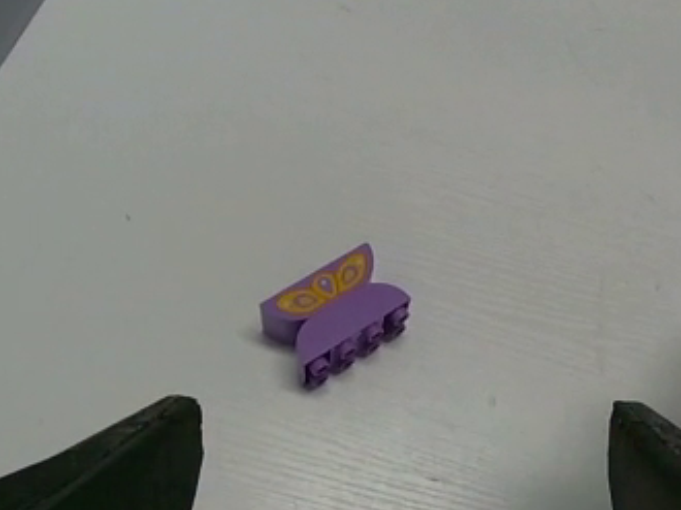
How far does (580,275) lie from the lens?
443 millimetres

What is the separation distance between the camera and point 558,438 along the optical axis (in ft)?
1.304

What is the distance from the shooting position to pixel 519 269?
0.445m

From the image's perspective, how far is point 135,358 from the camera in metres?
0.414

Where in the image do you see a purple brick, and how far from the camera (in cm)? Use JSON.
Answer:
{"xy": [337, 314], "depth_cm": 39.4}

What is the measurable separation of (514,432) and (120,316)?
20.9 cm

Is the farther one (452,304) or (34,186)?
(34,186)

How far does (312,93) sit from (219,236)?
0.362ft

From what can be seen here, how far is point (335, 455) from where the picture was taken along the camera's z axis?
0.392 metres

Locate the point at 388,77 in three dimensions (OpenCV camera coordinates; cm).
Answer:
(3.1, -10.8, 50.6)

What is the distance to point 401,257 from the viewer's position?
0.446 m

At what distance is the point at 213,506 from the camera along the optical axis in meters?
0.379

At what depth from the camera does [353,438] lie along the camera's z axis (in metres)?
0.396

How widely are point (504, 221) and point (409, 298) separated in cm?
9.3

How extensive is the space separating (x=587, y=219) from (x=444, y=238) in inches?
3.38

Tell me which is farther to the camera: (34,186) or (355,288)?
(34,186)

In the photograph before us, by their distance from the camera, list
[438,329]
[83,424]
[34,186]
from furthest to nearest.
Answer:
[34,186] > [438,329] > [83,424]

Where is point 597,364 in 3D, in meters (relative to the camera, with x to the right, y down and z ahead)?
(0.137, 0.058, 0.418)
